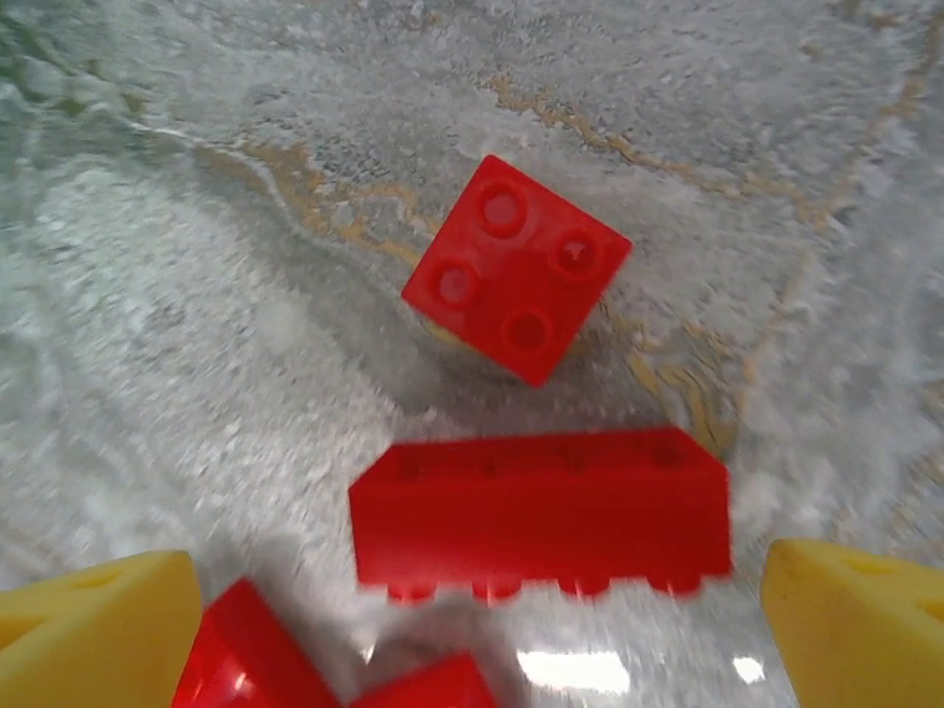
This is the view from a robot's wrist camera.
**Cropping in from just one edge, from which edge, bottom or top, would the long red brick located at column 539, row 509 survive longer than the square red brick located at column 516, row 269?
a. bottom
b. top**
b. top

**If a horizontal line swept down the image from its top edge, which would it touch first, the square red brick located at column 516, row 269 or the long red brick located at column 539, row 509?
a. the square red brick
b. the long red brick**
a. the square red brick

